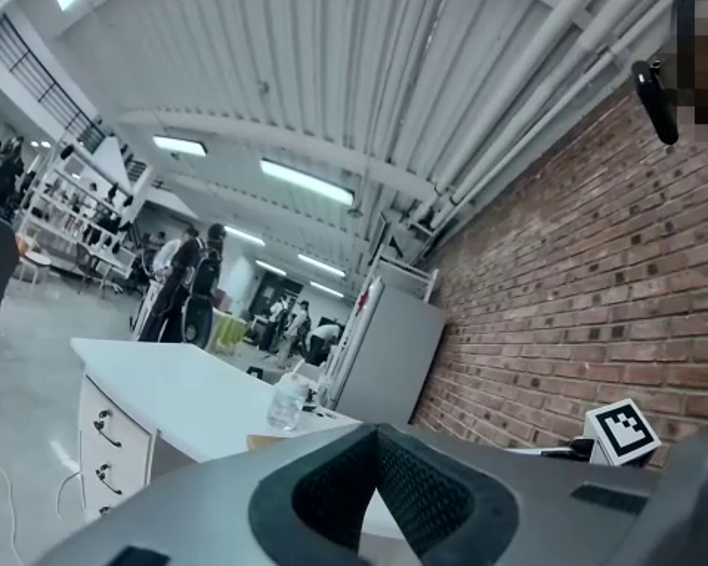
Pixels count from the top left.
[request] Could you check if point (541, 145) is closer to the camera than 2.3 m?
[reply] yes
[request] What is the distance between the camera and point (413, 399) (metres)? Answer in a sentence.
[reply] Its depth is about 1.29 m.
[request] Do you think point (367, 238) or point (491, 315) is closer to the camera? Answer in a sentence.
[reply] Point (491, 315) is closest.
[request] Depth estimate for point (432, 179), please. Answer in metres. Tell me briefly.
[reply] Approximately 2.24 m.
